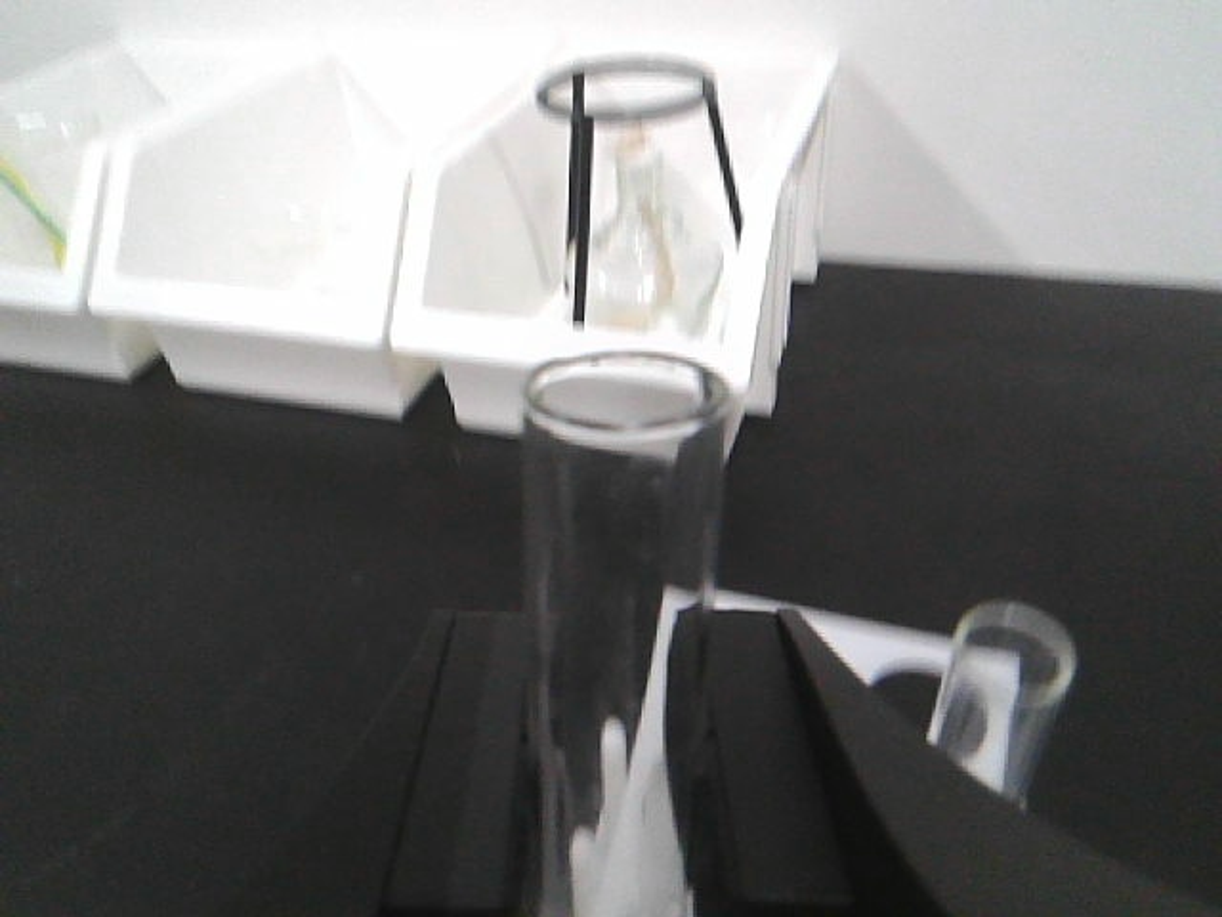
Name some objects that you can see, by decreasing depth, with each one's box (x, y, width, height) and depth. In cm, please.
1. white plastic bin: [0, 46, 164, 332]; 57.9 cm
2. white plastic bin: [90, 55, 340, 361]; 52.5 cm
3. clear glass flask: [584, 124, 138, 212]; 45.6 cm
4. white plastic bin: [390, 53, 444, 381]; 45.4 cm

